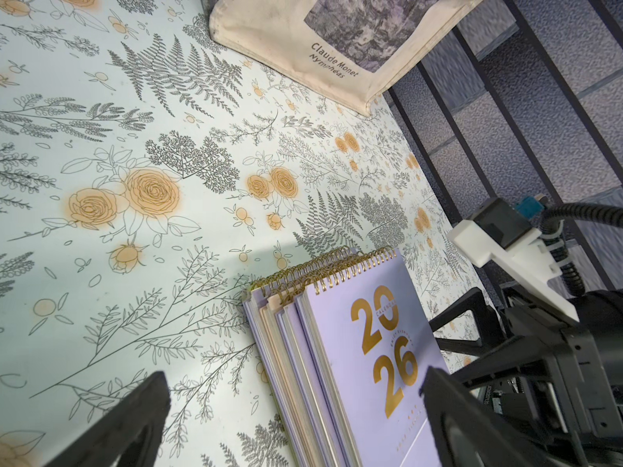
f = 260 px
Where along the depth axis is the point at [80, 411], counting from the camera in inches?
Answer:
5.2
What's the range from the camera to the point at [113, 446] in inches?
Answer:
2.5
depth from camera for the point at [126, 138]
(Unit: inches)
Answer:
8.0
